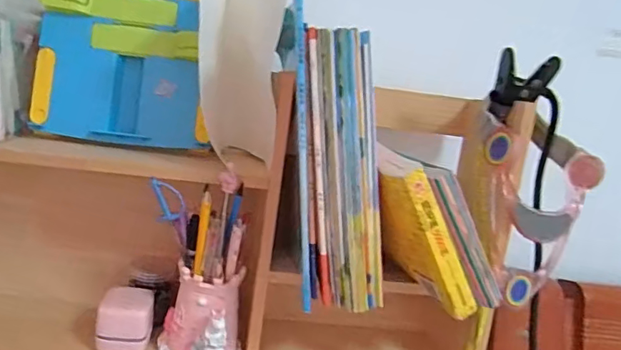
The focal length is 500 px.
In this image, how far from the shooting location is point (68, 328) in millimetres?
573

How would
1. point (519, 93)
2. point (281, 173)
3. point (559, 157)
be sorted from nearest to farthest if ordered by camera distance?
1. point (281, 173)
2. point (519, 93)
3. point (559, 157)

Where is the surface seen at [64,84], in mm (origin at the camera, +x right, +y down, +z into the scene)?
(-285, -104, 551)

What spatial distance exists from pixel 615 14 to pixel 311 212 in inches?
38.17

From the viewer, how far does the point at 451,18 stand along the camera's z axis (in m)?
1.374

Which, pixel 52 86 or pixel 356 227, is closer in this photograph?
pixel 356 227

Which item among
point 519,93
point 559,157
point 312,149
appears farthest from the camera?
point 559,157

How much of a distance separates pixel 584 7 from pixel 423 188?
3.064 ft

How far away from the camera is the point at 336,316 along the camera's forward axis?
643 mm

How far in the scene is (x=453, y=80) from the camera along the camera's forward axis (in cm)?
138.4

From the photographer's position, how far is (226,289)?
536mm

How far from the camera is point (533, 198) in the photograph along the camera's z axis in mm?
622

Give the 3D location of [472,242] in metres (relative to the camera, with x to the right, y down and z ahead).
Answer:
(0.160, 0.068, 0.514)

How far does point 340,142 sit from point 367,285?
139 mm

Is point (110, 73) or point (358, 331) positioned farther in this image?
point (358, 331)

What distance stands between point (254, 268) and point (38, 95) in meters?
0.316

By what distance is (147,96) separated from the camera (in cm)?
57.3

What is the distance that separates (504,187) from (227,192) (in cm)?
29.8

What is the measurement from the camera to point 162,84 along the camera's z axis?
573mm

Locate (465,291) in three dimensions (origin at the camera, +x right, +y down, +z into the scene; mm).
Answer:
(147, 111, 492)

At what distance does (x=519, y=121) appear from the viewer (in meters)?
0.558

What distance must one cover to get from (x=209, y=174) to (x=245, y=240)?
0.085m
